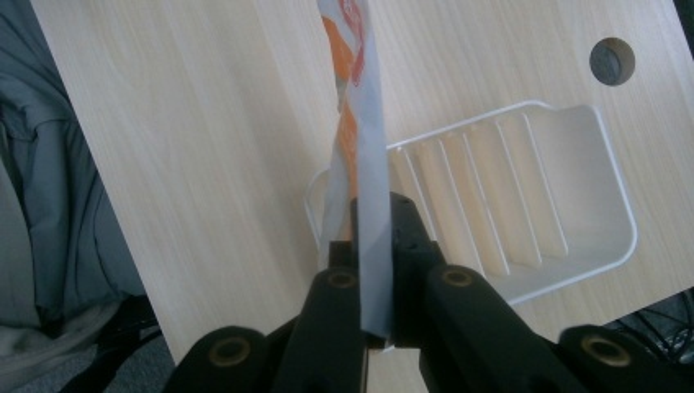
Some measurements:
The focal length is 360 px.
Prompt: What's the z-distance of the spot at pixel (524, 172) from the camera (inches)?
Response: about 11.8 in

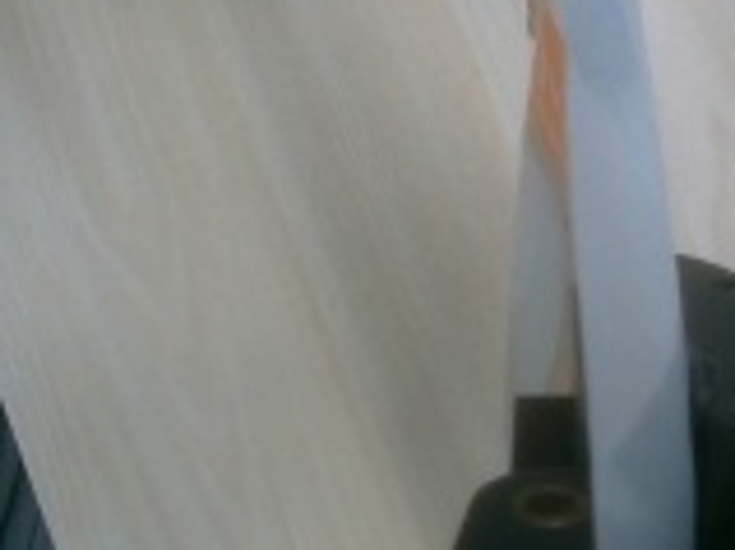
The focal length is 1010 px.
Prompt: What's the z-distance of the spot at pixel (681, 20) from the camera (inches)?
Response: about 13.3 in

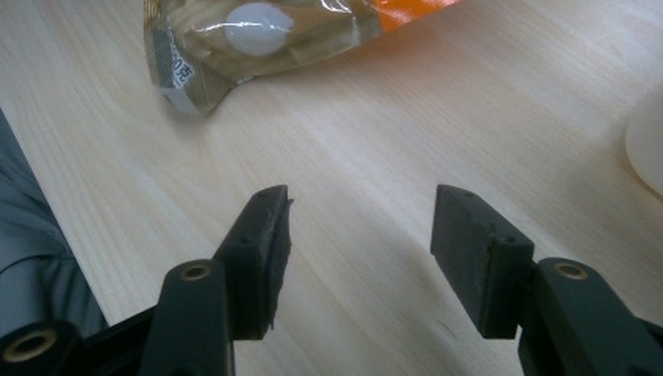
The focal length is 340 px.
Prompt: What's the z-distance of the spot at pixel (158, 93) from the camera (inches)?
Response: about 6.7 in

